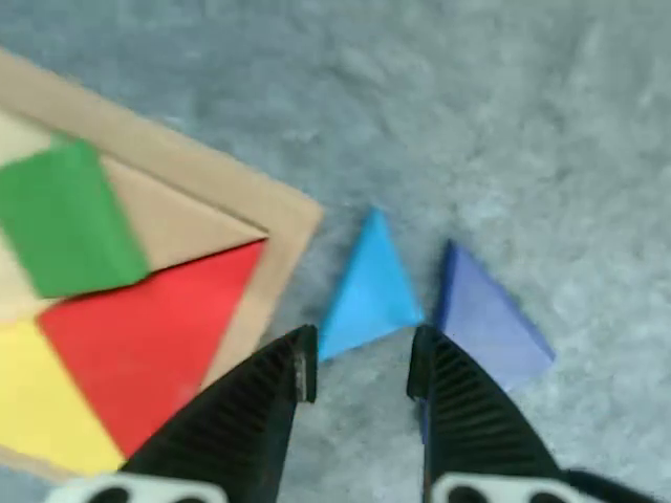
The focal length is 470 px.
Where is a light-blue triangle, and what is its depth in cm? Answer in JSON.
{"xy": [369, 284], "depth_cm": 13.0}
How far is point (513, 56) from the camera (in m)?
0.118
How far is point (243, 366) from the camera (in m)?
0.106
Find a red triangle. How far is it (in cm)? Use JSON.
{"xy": [158, 326], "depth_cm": 13.4}
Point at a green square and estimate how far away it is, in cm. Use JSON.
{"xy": [68, 215], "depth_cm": 11.8}
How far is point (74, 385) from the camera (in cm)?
14.0
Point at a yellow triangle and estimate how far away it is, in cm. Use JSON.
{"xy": [31, 410], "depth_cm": 14.5}
